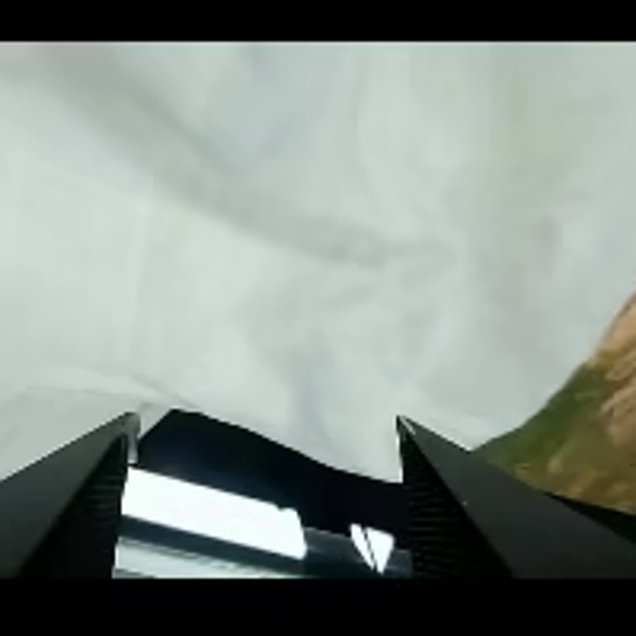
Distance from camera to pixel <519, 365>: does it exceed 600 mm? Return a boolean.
false
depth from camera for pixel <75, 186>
24.8 cm
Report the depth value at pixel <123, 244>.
25.6 cm
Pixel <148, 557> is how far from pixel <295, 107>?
18.4 cm
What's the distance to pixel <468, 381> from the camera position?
28.3 cm
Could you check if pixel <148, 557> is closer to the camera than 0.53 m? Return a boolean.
true
